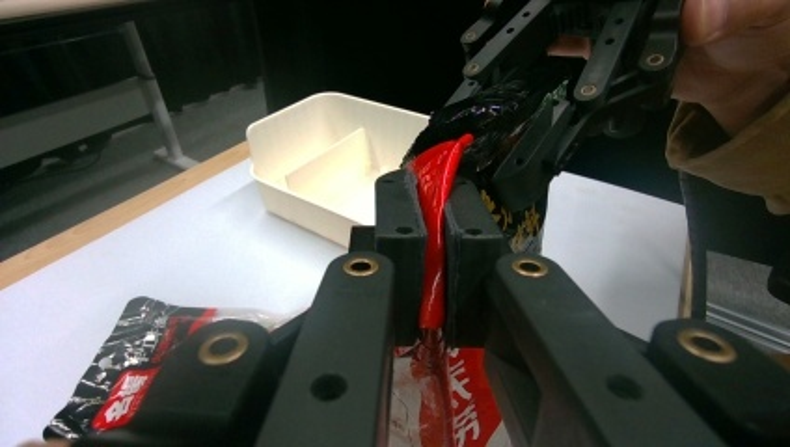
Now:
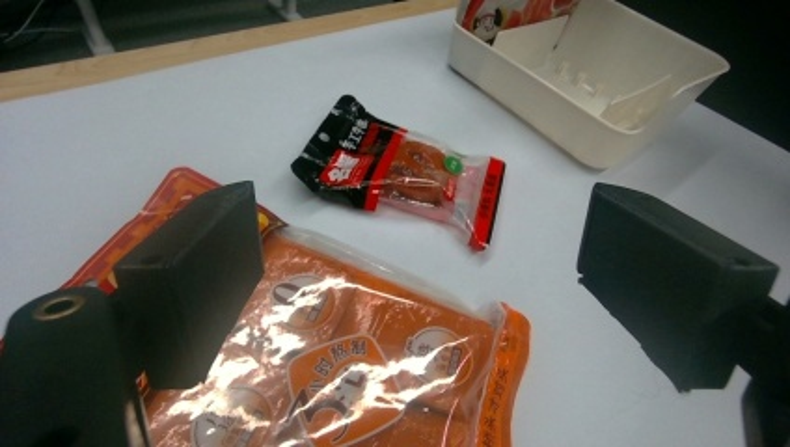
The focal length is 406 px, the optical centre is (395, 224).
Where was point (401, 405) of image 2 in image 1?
out of view
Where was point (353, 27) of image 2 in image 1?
[169, 198]
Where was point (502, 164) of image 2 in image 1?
hidden
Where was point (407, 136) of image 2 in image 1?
[213, 320]
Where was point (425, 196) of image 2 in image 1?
hidden
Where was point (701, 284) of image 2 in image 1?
on the gripper
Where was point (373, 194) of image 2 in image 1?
hidden
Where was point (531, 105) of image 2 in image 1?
[344, 233]
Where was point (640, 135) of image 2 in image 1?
hidden
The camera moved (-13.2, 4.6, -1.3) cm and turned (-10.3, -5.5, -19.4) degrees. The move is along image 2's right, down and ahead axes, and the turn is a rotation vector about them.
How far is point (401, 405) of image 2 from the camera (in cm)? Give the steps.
In image 1: out of view, so can't triangulate
Estimated depth ≈ 19.6 cm
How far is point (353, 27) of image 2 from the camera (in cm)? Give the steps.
In image 1: (169, 198)
Lens distortion: small
Corrected for the turn = (169, 198) rotated by (10.3, 5.5, 19.4) degrees = (242, 59)
Shift in x = 242 - 353 = -111 px
Pixels from centre = 242 - 395 = -153 px
Depth = (focal length * move right - pixels from centre * move ahead) / shift = (406 * (-13.2) - (-153) * (-1.3)) / (-111) = (-5359.2 - 198.9) / (-111) = -5558.1 / (-111) = 50.1 cm
